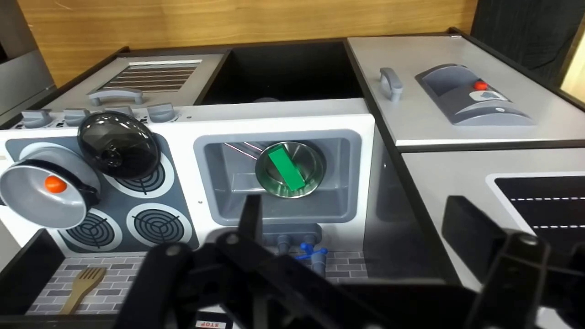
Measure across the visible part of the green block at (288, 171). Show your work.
True size: about 9.4 cm
Opposite edges: (273, 146), (299, 189)
Size in the image = sqrt((299 - 273)^2 + (189 - 146)^2) = 50 px
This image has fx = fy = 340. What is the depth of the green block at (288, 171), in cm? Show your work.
Depth = focal length * true size / size in the image = 340 * 9.4 / 50 = 63.9 cm
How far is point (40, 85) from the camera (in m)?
1.078
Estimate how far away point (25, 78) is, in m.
1.028
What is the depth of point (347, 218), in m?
0.584
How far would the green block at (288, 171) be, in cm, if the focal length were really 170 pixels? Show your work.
Depth = focal length * true size / size in the image = 170 * 9.4 / 50 = 32.0 cm
